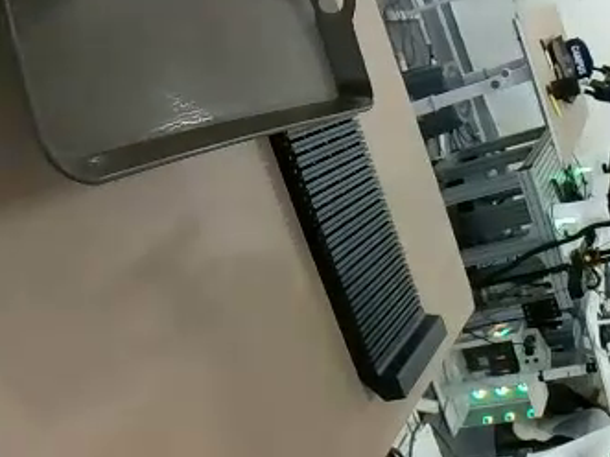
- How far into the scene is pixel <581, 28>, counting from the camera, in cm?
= 385.9
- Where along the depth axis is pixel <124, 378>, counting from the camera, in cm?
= 48.6
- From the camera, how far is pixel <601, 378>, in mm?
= 2554
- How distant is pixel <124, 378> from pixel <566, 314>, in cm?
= 241.3
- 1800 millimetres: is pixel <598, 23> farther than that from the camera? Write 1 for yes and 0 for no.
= 1
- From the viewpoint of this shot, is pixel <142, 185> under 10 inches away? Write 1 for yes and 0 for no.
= 0
